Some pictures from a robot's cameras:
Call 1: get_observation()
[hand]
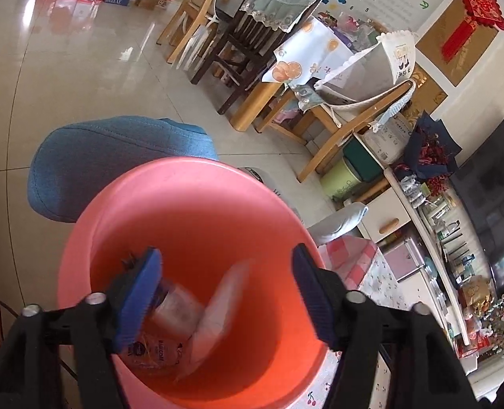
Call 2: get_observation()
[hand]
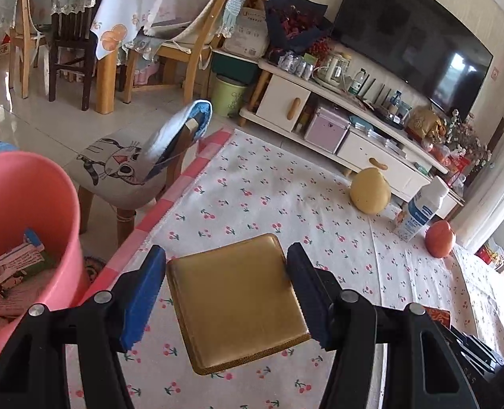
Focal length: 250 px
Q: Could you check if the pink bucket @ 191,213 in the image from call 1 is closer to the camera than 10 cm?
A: No
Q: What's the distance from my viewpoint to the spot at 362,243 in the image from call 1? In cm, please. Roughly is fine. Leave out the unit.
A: 51
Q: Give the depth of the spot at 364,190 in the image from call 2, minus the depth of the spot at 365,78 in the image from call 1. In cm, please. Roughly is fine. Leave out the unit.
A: -71
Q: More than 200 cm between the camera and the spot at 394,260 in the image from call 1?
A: No
